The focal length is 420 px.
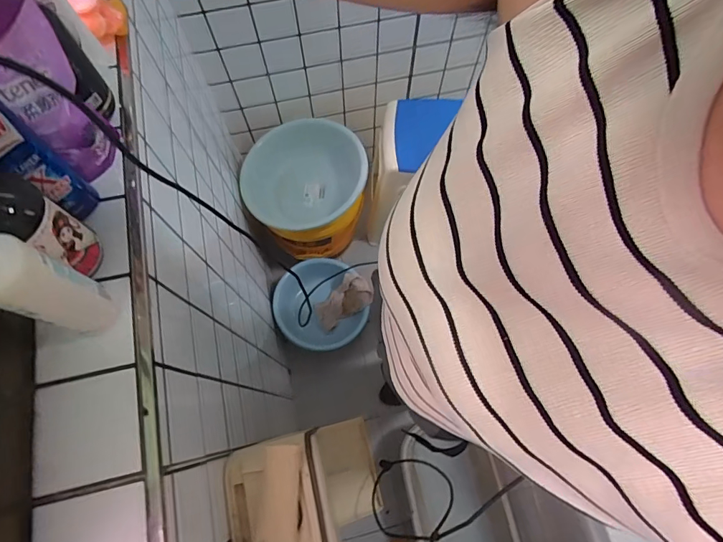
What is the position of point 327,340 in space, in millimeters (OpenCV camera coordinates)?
(-105, 213, 1284)

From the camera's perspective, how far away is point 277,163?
118.0cm

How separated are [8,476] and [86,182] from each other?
29.9 centimetres

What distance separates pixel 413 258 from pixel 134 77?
52.2 centimetres

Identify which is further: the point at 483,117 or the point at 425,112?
the point at 425,112

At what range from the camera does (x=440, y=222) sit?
8.65 inches

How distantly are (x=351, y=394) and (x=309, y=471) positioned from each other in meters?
0.741

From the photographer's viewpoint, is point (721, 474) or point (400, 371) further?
point (400, 371)

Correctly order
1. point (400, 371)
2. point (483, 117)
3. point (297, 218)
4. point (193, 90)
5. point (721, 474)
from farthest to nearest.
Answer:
point (297, 218), point (193, 90), point (400, 371), point (483, 117), point (721, 474)

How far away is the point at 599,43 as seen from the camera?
15.6 centimetres

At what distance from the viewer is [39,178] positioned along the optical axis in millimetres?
391

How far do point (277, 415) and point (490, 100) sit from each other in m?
1.174

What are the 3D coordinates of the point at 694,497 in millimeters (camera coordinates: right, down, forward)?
(121, 83, 152)

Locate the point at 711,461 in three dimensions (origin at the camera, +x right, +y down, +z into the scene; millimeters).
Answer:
(121, 66, 144)

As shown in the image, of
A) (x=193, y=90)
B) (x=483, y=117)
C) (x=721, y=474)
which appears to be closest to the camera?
(x=721, y=474)

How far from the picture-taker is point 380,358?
51.97 inches

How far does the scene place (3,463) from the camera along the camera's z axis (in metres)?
0.368

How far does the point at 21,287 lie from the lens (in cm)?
31.5

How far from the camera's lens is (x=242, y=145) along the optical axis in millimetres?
1272

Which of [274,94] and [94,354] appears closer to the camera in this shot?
[94,354]

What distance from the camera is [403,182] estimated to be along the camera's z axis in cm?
108.7

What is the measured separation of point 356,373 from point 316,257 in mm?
384

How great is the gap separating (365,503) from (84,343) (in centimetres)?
59.1
